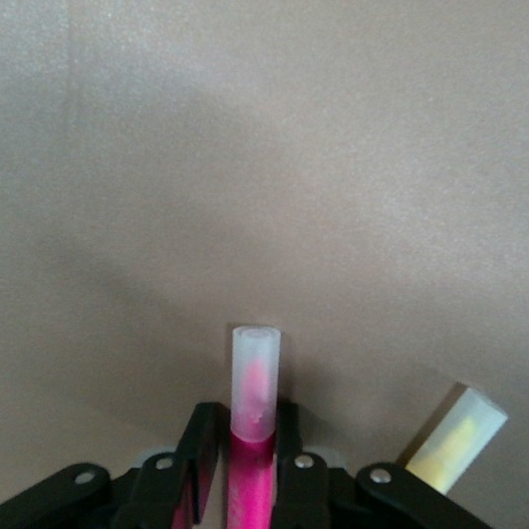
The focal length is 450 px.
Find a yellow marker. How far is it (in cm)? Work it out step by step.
Location: (457, 443)
Edges: (437, 425), (476, 456)
Size in pixels = √((476 - 437)² + (456 - 425)²) = 50 px
Real size ≈ 1.6 cm
Depth = focal length × real size / size in pixels = 450 × 1.6 / 50 = 14.4 cm
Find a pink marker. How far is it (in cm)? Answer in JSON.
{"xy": [253, 443], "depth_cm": 14.2}
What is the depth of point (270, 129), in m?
0.135
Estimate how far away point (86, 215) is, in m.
0.141
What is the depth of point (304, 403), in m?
0.154
